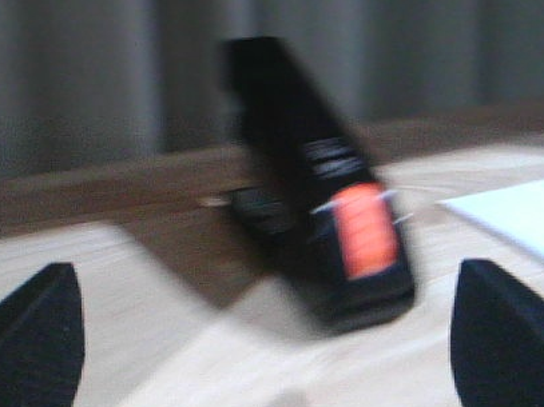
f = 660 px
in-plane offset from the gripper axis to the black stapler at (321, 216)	Right 2.1 cm, then down 4.3 cm.
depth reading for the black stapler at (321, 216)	24.0 cm.
